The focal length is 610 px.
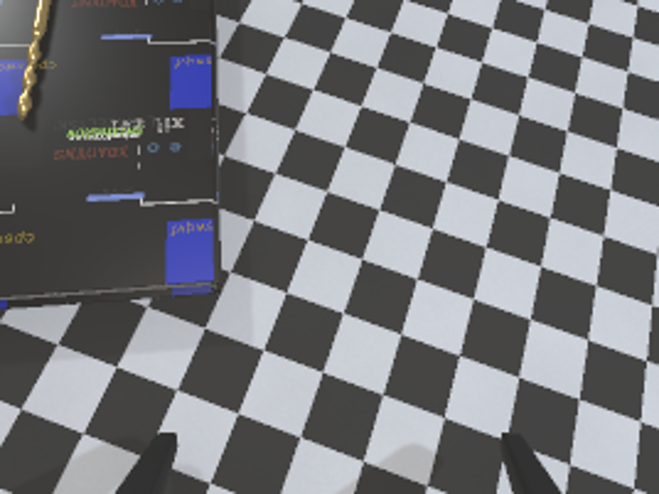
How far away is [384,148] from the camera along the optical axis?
17.3cm

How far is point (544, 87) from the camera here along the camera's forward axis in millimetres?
185

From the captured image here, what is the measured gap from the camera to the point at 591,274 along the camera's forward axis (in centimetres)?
16.4

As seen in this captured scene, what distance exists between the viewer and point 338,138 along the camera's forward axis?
0.569 ft

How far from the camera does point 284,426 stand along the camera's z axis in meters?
0.146

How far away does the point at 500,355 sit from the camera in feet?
0.507

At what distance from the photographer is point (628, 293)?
16.3 centimetres

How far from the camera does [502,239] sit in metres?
0.166

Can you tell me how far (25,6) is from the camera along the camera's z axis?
0.557ft
